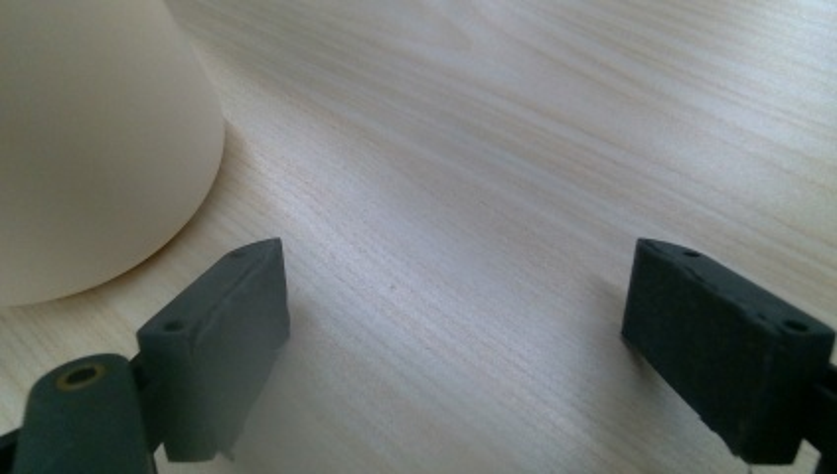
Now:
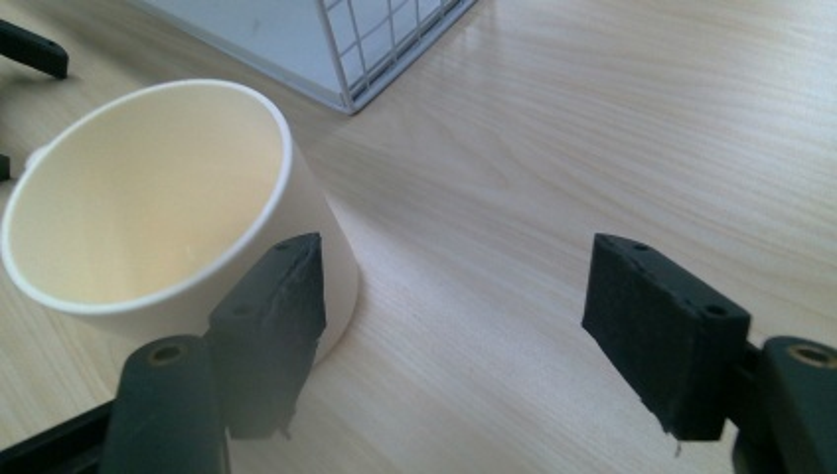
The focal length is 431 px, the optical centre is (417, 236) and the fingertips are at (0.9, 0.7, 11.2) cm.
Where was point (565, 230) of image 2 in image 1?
[551, 103]
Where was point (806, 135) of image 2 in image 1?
out of view
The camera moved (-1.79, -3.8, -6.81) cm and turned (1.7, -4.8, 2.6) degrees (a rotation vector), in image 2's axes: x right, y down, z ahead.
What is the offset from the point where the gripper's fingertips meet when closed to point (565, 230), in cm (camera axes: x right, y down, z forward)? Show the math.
In image 1: (551, 103)
Lens distortion: small
Without the rotation = (551, 103) rotated by (-1.7, 4.8, -2.6) degrees = (584, 106)
Parallax in y = 106 - 230 = -124 px
Pixels from centre = 106 - 236 = -130 px
Depth = (focal length * move down - pixels from centre * move ahead) / parallax = (431 * (-3.8) - (-130) * (-6.81)) / (-124) = (-1637.8 - 885.3) / (-124) = -2523.1 / (-124) = 20.3 cm
Right of the camera = (x - centre x) * depth / focal length = (565 - 417) * 20.3 / 431 = 7.0 cm
Down from the camera = (y - centre y) * depth / focal length = (230 - 236) * 20.3 / 431 = -0.3 cm
From the fingertips = (right, down, depth) - fingertips = (7.0, -0.3, 20.3) - (0.9, 0.7, 11.2) = (6.1, -1.0, 9.1) cm
Between the fingers? no
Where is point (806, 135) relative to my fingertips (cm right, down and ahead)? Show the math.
In image 1: out of view, so can't triangulate
Estimated depth ~ 21.7 cm
Right of the camera ~ 19.8 cm
Down from the camera ~ -5.1 cm
From the fingertips = (right, down, depth) - fingertips = (19.8, -5.1, 21.7) - (0.9, 0.7, 11.2) = (18.9, -5.8, 10.5) cm
Between the fingers? no
